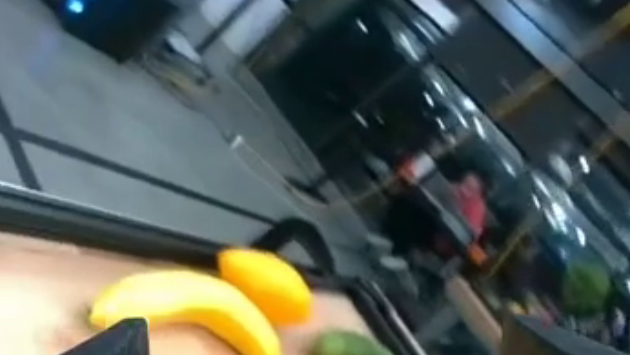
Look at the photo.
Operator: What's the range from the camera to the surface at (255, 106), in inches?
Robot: 166.2 in.
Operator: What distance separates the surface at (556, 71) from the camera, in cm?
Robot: 410.2 cm.
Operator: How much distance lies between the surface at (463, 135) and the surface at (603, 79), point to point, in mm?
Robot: 972 mm.
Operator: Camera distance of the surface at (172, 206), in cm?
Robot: 258.1 cm.
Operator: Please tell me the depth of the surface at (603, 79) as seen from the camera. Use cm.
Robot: 408.1 cm.
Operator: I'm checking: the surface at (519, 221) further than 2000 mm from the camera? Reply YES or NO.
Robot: YES.
